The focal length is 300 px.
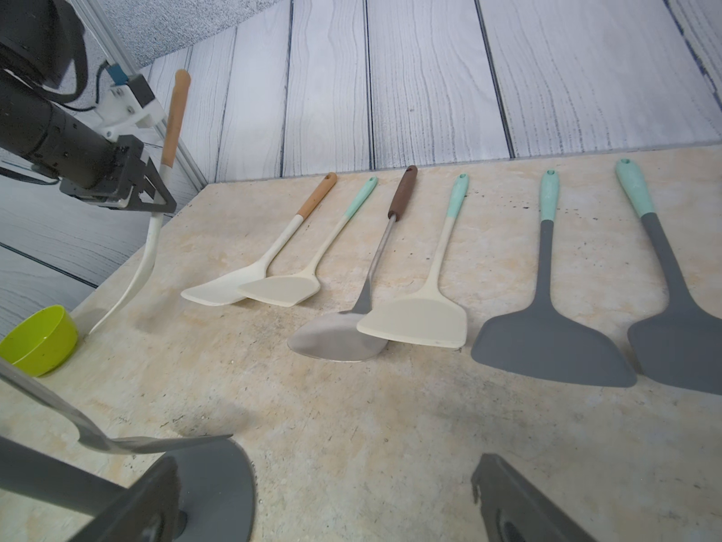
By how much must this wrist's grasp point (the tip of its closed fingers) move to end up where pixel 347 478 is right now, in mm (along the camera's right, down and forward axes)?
(-2, 96, 138)

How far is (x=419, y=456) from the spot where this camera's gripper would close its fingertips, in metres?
0.168

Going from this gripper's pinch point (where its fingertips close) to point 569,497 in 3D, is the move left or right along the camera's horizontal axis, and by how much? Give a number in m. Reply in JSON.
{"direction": "right", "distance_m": 0.140}

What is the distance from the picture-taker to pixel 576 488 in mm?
201

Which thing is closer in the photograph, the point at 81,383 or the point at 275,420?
the point at 275,420

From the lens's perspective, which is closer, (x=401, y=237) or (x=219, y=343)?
(x=219, y=343)

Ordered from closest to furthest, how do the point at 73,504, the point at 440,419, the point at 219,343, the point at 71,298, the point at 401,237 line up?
the point at 73,504 → the point at 440,419 → the point at 219,343 → the point at 401,237 → the point at 71,298

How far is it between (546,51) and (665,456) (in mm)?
412

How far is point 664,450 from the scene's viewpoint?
0.206 m

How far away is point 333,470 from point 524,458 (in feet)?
0.459

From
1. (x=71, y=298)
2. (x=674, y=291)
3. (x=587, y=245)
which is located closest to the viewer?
(x=674, y=291)

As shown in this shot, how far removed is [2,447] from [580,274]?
1.403ft

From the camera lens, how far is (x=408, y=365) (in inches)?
11.22

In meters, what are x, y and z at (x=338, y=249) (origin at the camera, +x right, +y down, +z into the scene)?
(-0.034, -0.026, 0.429)

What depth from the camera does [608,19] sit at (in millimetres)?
374

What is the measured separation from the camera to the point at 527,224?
1.220ft

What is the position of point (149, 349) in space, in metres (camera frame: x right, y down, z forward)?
(-0.291, 0.101, 0.384)

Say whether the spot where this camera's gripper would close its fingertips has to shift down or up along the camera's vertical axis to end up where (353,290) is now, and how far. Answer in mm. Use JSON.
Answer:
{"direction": "up", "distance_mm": 33}

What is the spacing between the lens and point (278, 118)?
598 mm

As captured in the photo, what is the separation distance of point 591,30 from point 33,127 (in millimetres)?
576

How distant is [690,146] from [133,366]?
0.728 metres

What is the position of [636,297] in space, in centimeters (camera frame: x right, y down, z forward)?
(23.2, 2.2, 28.2)

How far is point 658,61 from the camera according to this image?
1.237ft

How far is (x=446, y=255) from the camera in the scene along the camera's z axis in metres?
0.369

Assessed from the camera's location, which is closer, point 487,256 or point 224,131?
point 487,256

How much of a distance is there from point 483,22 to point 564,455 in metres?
0.456

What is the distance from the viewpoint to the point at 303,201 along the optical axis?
55.0 cm
